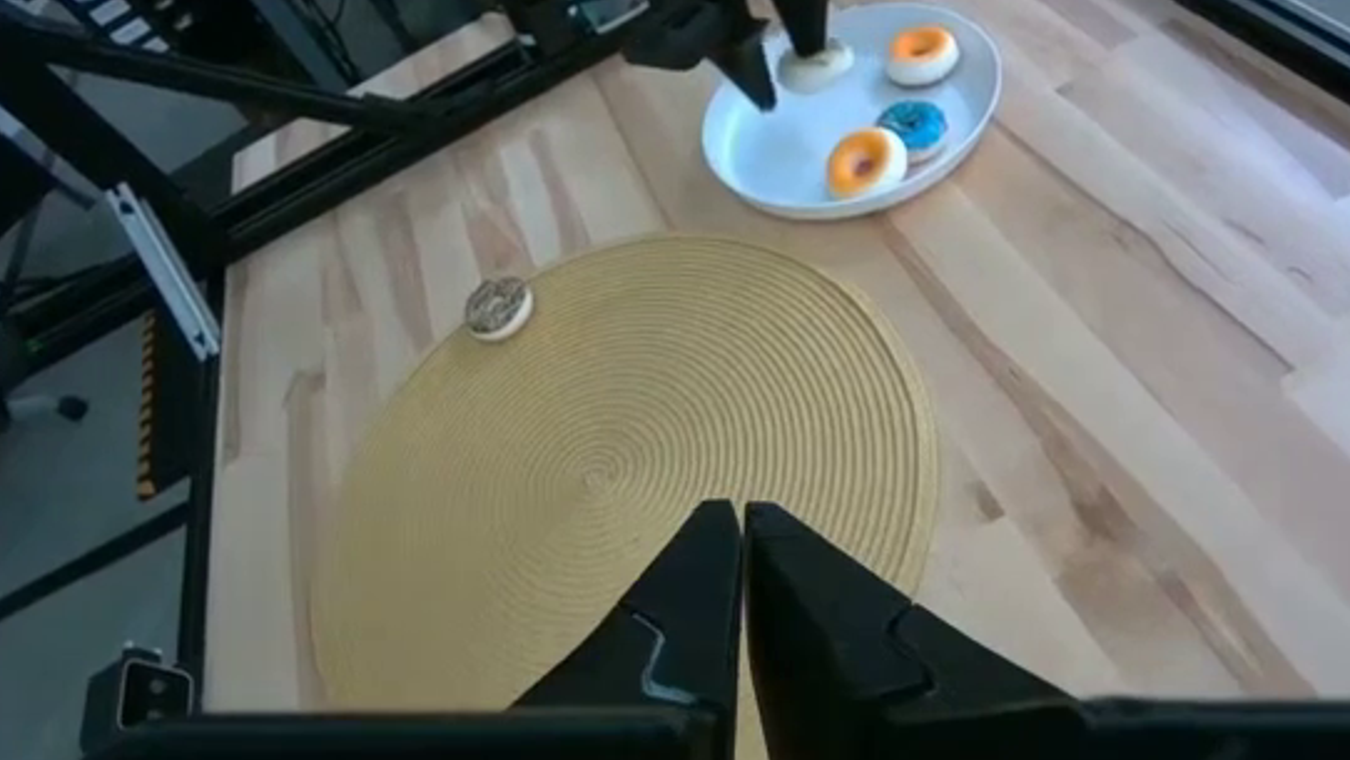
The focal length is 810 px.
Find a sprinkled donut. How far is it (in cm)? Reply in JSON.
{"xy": [865, 170], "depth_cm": 49.5}
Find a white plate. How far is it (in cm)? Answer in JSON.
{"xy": [765, 148], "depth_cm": 56.4}
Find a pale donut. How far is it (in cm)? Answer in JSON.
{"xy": [810, 73], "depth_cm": 51.1}
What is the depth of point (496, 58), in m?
0.723
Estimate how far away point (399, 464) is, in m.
0.522
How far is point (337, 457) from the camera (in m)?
0.547
